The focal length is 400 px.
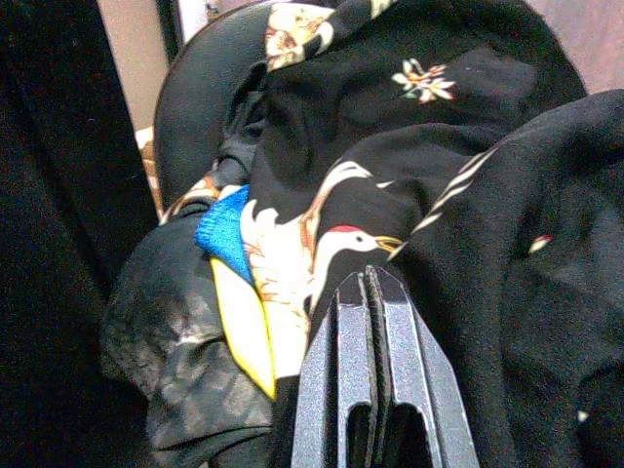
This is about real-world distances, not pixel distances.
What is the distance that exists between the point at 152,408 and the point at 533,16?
1.204 feet

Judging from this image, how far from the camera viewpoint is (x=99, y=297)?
26.3 cm

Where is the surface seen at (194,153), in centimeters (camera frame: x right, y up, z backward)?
(-10.9, 7.0, -35.8)

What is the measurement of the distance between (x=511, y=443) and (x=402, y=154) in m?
0.19

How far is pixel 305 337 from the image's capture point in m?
0.14

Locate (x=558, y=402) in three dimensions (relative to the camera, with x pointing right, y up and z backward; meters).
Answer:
(0.055, -0.039, -0.089)

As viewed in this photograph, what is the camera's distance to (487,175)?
112mm

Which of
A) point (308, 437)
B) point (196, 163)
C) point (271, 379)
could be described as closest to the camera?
point (308, 437)

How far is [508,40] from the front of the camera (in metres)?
0.30

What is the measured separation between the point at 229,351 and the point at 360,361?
0.09 m

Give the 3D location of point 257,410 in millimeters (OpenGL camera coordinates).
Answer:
(-19, -60, -132)

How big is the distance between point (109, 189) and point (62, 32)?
100 millimetres

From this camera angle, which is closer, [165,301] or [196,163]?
[165,301]

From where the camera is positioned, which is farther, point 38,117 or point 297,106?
point 297,106

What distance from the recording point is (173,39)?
93.2cm

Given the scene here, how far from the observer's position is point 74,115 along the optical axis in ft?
0.79

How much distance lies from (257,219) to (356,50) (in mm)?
148

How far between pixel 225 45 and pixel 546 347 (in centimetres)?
34.2

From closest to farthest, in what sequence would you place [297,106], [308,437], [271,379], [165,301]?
[308,437], [271,379], [165,301], [297,106]

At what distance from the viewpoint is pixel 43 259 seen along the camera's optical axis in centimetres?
21.5

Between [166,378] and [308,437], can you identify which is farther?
[166,378]

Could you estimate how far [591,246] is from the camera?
118 millimetres

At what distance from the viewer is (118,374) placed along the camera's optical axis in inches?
9.45
